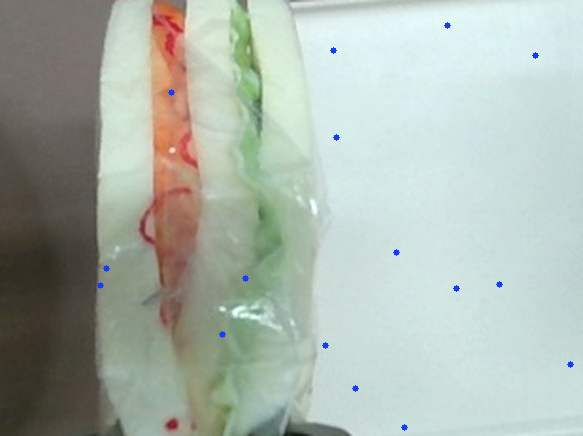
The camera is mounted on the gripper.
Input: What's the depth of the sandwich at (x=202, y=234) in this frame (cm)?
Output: 15.2 cm
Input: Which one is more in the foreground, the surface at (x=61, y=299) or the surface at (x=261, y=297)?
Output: the surface at (x=261, y=297)
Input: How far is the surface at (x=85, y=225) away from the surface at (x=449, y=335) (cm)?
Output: 21.2 cm
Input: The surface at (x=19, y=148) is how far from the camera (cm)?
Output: 39.8 cm
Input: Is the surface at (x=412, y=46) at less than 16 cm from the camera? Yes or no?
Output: no
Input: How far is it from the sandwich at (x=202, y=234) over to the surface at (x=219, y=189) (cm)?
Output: 1.2 cm
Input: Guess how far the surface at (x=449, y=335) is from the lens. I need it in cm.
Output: 41.8 cm
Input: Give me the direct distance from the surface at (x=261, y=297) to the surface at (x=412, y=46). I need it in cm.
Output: 26.9 cm
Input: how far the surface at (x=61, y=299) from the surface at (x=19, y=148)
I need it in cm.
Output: 8.7 cm
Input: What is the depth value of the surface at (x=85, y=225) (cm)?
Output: 40.8 cm
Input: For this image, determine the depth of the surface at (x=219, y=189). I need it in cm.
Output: 15.8 cm
